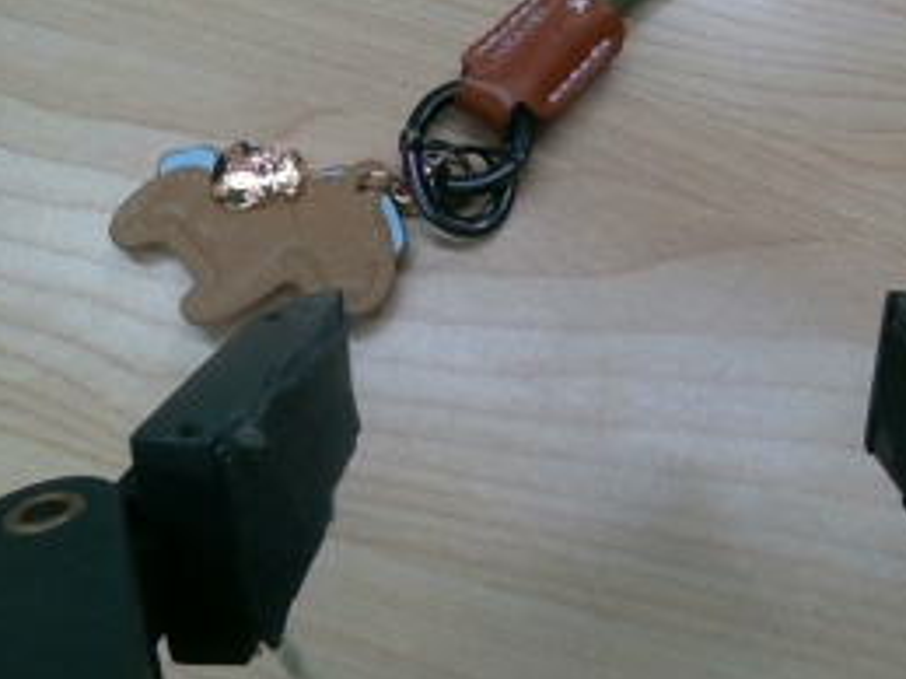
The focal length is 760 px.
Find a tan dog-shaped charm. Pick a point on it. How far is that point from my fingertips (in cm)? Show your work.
Where the fingertips would meet: at (611, 341), depth ≈ 11.2 cm
Tan dog-shaped charm: at (320, 239), depth ≈ 15.1 cm
Forward = object depth − fingertip depth = 15.1 − 11.2 = 3.9 cm
Right of the fingertips ≈ -5.5 cm
Down from the fingertips ≈ -1.8 cm
Straight-line distance = √(forward² + right² + down²) = √(3.9² + (-5.5)² + (-1.8)²) = 7.0 cm
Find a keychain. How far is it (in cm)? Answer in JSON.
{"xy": [271, 225], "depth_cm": 15.2}
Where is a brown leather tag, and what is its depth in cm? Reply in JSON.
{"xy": [533, 61], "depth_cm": 16.0}
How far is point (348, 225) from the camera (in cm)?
15.2
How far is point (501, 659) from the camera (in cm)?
13.1
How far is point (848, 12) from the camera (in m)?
0.187
